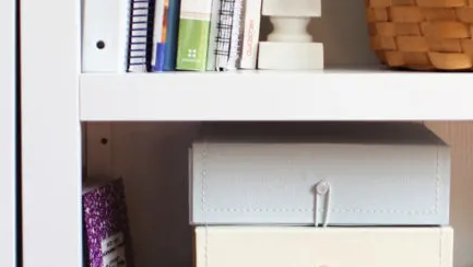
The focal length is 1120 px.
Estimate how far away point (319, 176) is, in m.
1.246
